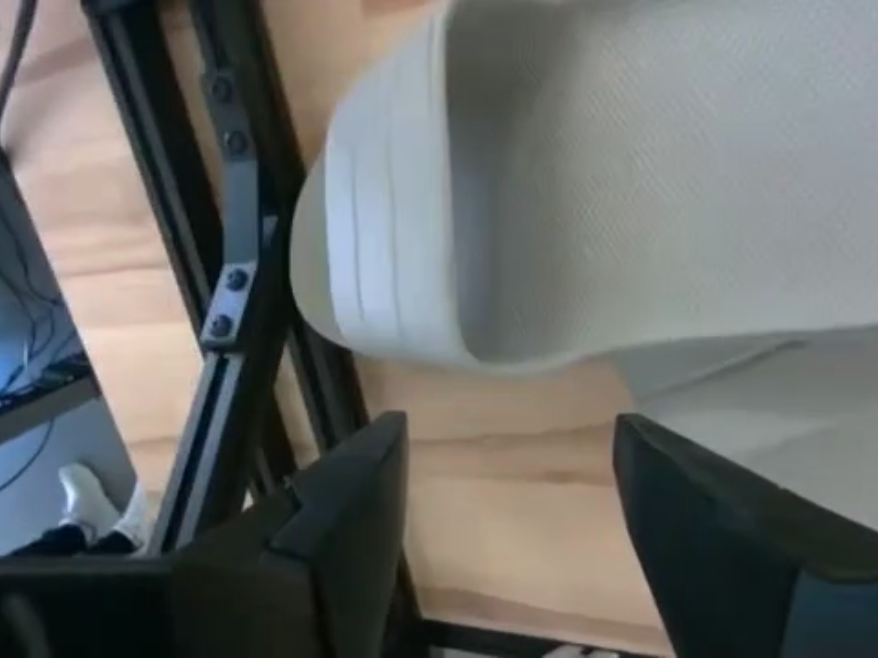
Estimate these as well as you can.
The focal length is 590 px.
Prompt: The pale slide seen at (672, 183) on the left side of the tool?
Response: No

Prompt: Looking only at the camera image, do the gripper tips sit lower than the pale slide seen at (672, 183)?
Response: Yes

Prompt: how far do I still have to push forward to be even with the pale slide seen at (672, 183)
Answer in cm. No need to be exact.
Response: 5 cm

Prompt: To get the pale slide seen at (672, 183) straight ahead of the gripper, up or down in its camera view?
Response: Up

